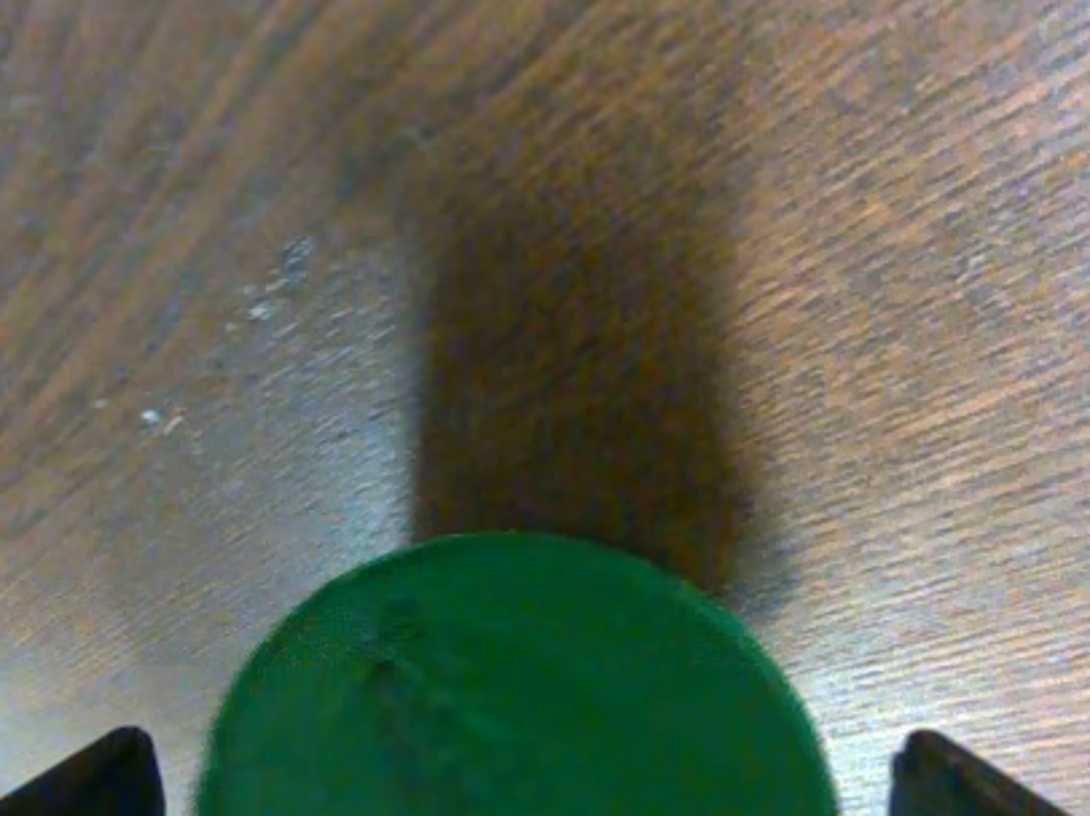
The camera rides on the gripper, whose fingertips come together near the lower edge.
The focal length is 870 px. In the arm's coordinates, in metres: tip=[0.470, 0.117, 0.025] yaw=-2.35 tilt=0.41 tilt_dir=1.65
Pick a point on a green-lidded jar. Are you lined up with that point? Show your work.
Green-lidded jar: at (514, 755)
Where the gripper would land: (513, 778)
Gap right in the image ≈ -0.001 m
Gap up in the image ≈ 0.005 m
Image right, in the arm's axes = (cos(yaw), sin(yaw)) = (cos(-2.35), sin(-2.35)) = (-0.703, -0.711)
Image up, in the arm's axes = (-sin(yaw), cos(yaw)) = (0.711, -0.703)
Move = gap right × image right + gap up × image up = -0.001 × (-0.703, -0.711) + 0.005 × (0.711, -0.703) = (0.004, -0.003) m
Target = tip + move = (0.470, 0.117) + (0.004, -0.003) = (0.474, 0.114) m
Distance to move = √(0.004² + (-0.003)²) = 0.005 m
Lined up (within 0.02 m)? 0.005 < 0.02, so yes
